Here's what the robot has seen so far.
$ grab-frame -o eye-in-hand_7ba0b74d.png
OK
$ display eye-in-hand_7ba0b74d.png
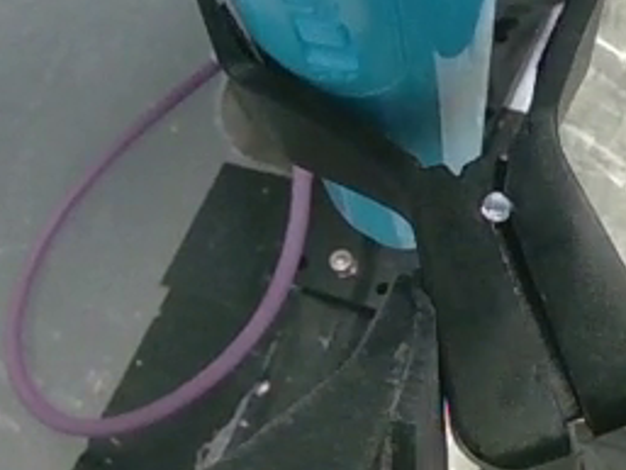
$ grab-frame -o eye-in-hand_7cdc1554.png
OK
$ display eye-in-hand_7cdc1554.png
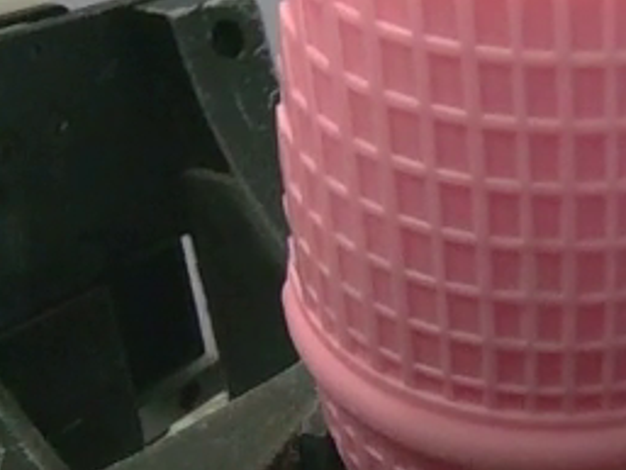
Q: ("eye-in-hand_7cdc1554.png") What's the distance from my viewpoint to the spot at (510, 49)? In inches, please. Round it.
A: It's about 2 in away.
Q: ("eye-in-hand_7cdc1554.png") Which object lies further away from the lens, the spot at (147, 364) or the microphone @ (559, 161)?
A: The spot at (147, 364) lies farther out.
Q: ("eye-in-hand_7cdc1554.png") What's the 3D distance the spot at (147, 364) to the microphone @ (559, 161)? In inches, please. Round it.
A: Close to 7 in.
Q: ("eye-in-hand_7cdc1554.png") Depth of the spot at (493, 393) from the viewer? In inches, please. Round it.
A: The spot at (493, 393) sits about 3 in away.
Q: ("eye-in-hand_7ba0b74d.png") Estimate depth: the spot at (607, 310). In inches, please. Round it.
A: Roughly 5 in from the viewpoint.
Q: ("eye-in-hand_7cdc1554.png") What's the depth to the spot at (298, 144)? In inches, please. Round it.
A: Estimated at 3 in.
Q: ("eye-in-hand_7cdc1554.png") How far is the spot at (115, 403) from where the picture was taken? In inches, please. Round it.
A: Depth: 8 in.
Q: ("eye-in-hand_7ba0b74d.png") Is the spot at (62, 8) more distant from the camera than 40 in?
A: nope
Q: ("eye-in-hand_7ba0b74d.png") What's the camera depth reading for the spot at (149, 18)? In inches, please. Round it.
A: 23 in or so.
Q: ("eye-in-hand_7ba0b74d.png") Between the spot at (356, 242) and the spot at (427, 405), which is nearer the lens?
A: The spot at (427, 405) is closest.
